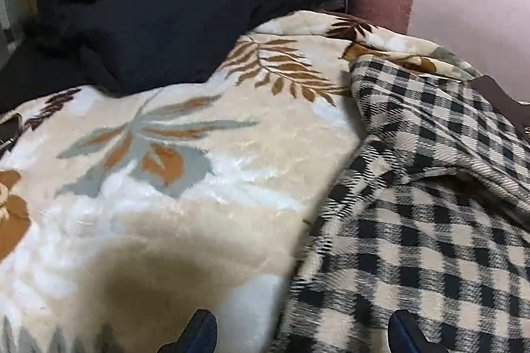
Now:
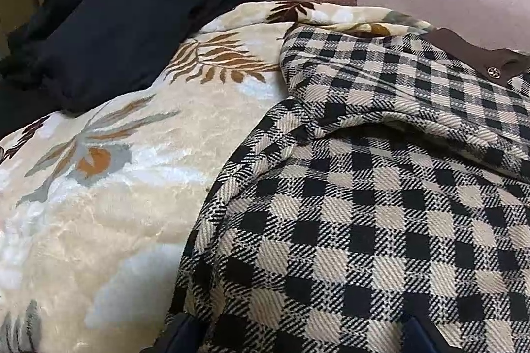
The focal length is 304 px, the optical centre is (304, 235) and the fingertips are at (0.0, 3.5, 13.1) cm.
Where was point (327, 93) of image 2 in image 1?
[416, 144]
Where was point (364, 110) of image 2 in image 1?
[447, 165]
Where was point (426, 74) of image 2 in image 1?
[483, 128]
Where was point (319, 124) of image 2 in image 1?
[407, 171]
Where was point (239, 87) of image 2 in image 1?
[312, 107]
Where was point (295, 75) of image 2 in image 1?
[378, 113]
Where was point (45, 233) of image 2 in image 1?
[120, 244]
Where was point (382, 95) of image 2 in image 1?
[463, 154]
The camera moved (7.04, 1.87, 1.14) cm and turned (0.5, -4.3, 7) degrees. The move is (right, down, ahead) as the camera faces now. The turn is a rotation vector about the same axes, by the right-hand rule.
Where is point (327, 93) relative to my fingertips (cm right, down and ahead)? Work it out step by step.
In image 1: (416, 144)
Lens distortion: too large to triangulate
Depth by eye ≈ 17.6 cm
Right of the camera ≈ 1.5 cm
Down from the camera ≈ -8.9 cm
From the fingertips = (right, down, depth) - fingertips = (1.5, -8.9, 17.6) - (0.0, 3.5, 13.1) = (1.5, -12.4, 4.5) cm
Would closing now pinch that exact spot? no
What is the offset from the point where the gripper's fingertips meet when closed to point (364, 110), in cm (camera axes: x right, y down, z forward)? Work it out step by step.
In image 1: (447, 165)
Lens distortion: too large to triangulate
Depth by eye ≈ 16.9 cm
Right of the camera ≈ 3.6 cm
Down from the camera ≈ -7.5 cm
From the fingertips = (right, down, depth) - fingertips = (3.6, -7.5, 16.9) - (0.0, 3.5, 13.1) = (3.6, -11.0, 3.8) cm
Would closing now pinch that exact spot? no
